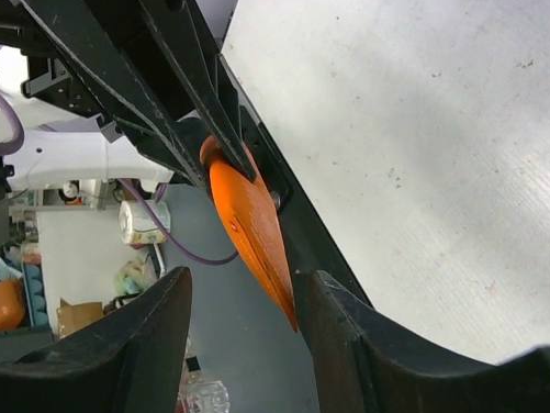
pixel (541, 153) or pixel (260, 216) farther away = Pixel (541, 153).
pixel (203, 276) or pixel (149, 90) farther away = Pixel (203, 276).
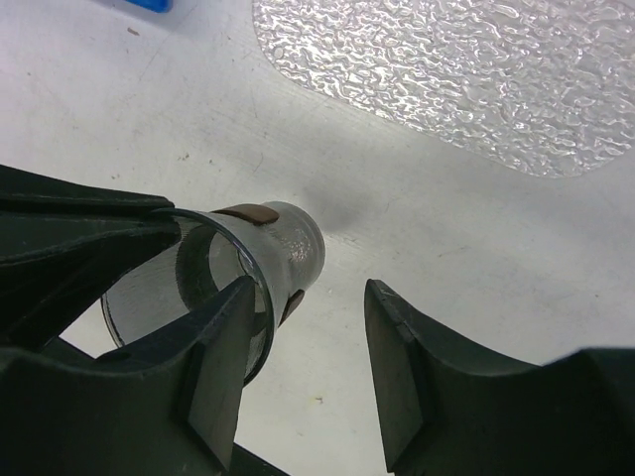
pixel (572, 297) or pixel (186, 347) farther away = Pixel (572, 297).
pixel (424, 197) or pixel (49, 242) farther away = Pixel (424, 197).
